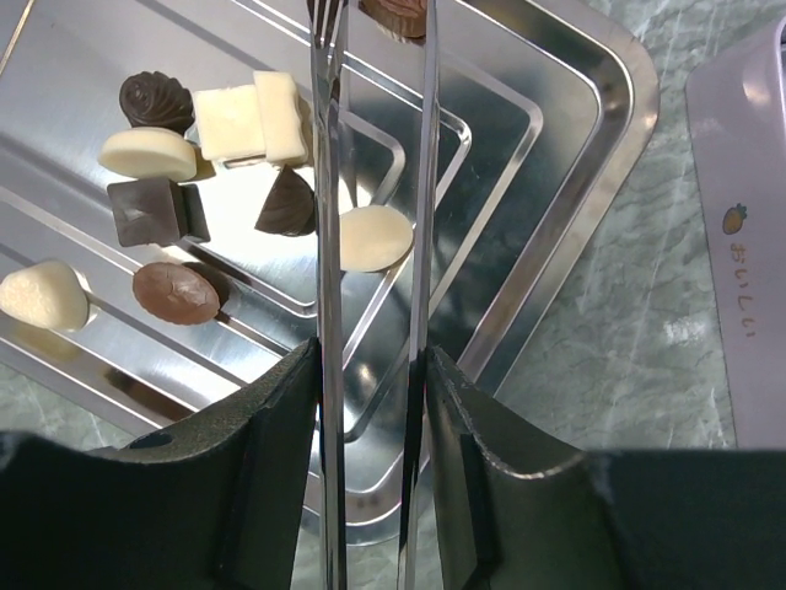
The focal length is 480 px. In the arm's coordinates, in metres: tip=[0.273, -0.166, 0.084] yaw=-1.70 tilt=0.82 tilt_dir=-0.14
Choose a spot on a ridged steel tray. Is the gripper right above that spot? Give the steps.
Ridged steel tray: pixel (549, 89)
Spot straight below the gripper: (377, 326)
Offset right in the picture: about 0.075 m
Offset up in the picture: about 0.107 m
Picture right, in the arm's axes = (cos(yaw), sin(yaw)) = (cos(-1.70), sin(-1.70)) = (-0.129, -0.992)
Picture up, in the arm's axes = (-sin(yaw), cos(yaw)) = (0.992, -0.129)
Move = offset right * picture right + offset up * picture up = 0.075 * (-0.129, -0.992) + 0.107 * (0.992, -0.129) = (0.096, -0.088) m
Goal = tip + move = (0.273, -0.166) + (0.096, -0.088) = (0.369, -0.254) m
Distance to move = sqrt(0.096^2 + (-0.088)^2) = 0.130 m
Lined up (within 0.02 m)? 0.130 >= 0.02, so no
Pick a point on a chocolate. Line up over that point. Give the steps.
Chocolate: pixel (154, 101)
Spot straight below the gripper: (377, 326)
Offset right in the picture: about -0.093 m
Offset up in the picture: about 0.095 m
Picture right, in the arm's axes = (cos(yaw), sin(yaw)) = (cos(-1.70), sin(-1.70)) = (-0.129, -0.992)
Picture up, in the arm's axes = (-sin(yaw), cos(yaw)) = (0.992, -0.129)
Move = offset right * picture right + offset up * picture up = -0.093 * (-0.129, -0.992) + 0.095 * (0.992, -0.129) = (0.106, 0.080) m
Goal = tip + move = (0.273, -0.166) + (0.106, 0.080) = (0.379, -0.086) m
Distance to move = sqrt(0.106^2 + 0.080^2) = 0.133 m
Lined up to begin with (within 0.02 m)? 0.133 >= 0.02, so no
